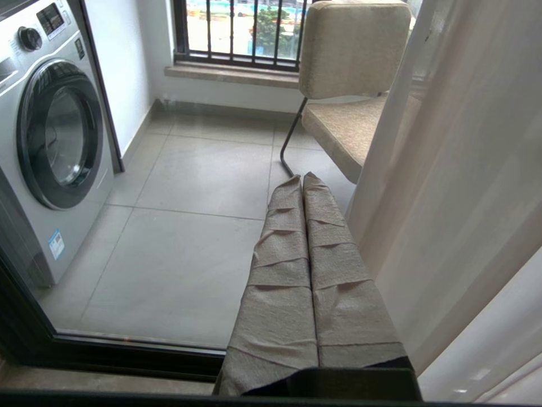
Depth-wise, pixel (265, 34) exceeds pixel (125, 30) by 0.36 m.
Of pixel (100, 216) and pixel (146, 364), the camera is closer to pixel (146, 364).
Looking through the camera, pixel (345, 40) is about 1.56 m away.
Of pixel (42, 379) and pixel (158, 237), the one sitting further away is pixel (158, 237).
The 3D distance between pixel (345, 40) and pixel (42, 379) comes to 1.64 m.
